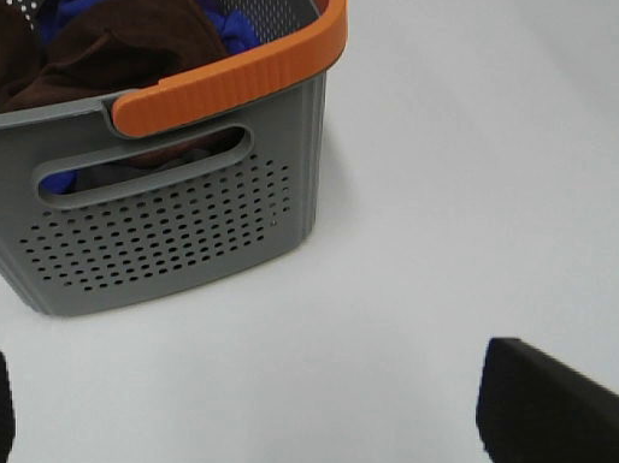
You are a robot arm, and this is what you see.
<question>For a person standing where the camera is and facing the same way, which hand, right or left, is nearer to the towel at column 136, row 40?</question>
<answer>left</answer>
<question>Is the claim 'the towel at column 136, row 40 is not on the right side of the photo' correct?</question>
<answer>yes</answer>
